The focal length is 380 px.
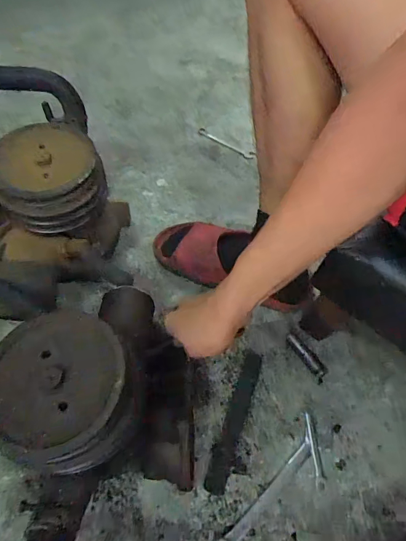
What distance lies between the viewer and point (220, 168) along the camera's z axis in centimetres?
82.4

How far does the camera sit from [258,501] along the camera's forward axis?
50.8cm

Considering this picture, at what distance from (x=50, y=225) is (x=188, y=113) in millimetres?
514

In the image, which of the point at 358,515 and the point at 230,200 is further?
the point at 230,200

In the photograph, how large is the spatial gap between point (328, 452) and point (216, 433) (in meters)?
0.160

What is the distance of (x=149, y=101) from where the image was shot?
36.61 inches

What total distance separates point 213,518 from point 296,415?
0.583ft

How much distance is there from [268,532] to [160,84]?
0.944m

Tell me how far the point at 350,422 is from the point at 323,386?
0.061 meters

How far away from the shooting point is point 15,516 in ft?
1.599

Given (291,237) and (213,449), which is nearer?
(291,237)

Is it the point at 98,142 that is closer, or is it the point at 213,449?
the point at 213,449

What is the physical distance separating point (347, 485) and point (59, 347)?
16.75 inches

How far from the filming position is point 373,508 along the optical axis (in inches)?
19.98

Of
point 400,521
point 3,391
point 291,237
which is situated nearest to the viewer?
point 291,237

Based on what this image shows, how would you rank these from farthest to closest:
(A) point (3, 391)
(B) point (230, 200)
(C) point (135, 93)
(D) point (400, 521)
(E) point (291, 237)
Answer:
1. (C) point (135, 93)
2. (B) point (230, 200)
3. (D) point (400, 521)
4. (A) point (3, 391)
5. (E) point (291, 237)

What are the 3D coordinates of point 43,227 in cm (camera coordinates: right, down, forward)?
(-23.2, -6.2, 55.8)

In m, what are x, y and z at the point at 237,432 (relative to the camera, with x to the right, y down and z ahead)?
(0.050, 0.233, 0.552)

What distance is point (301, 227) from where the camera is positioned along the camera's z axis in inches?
12.14

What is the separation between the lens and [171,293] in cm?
66.8

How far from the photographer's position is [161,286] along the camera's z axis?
672mm

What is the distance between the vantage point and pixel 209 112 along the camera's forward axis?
0.925 metres

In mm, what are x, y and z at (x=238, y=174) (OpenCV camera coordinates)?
(75, -202, 811)
